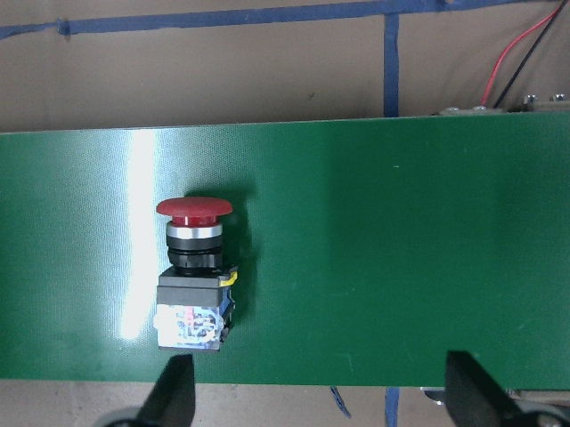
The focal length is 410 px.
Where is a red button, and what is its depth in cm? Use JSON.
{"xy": [189, 211], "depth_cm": 21.2}
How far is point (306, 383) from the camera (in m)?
0.24
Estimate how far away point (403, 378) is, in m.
0.23
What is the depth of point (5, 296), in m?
0.25
